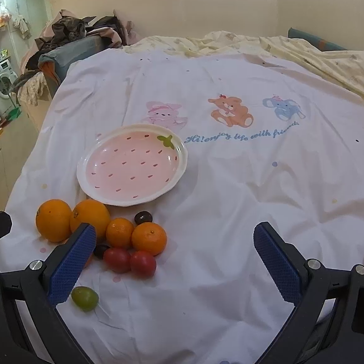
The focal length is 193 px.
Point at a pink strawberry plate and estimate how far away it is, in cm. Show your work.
Pixel: (132, 165)
Edges: (81, 188), (184, 143)
Apparent size = sqrt((184 - 81)^2 + (188 - 143)^2) = 112 px
Physical size: about 19.5 cm
Distance from the camera = focal length * physical size / apparent size = 193 * 19.5 / 112 = 33.6 cm
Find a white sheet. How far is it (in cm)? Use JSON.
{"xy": [245, 196], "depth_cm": 27.4}
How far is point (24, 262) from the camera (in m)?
0.188
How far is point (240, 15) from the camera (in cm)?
120.5
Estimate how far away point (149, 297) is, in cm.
17.5
